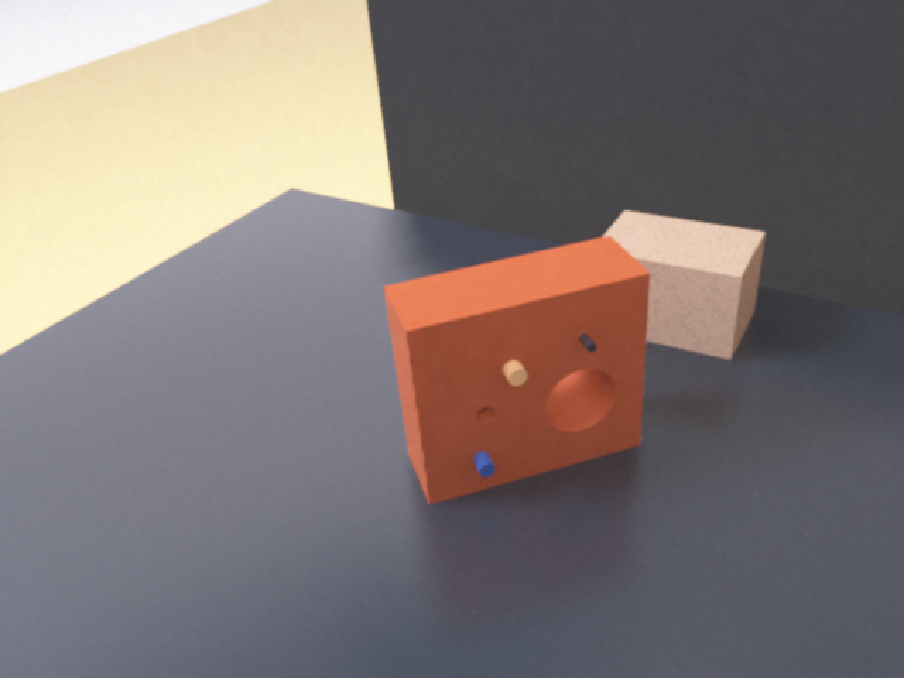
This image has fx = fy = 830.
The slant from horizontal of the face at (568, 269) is 0°.
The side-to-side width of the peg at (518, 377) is 0.012m.
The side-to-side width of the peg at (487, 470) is 0.011m.
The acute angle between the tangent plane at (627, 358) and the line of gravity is 0°.
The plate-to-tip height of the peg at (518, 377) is 0.011m.
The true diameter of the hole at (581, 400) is 0.052m.
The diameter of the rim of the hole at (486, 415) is 0.013m.
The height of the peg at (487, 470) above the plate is 0.013m.
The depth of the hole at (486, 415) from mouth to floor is 0.011m.
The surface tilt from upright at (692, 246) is 90°.
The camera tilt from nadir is 56°.
